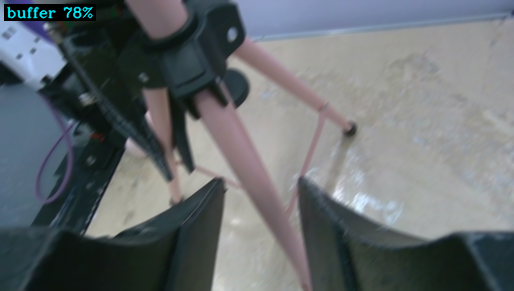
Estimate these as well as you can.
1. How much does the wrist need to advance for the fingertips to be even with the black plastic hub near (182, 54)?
Around 2.3 centimetres.
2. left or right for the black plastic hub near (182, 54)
Left.
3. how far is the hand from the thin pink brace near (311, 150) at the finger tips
Around 26.2 centimetres.
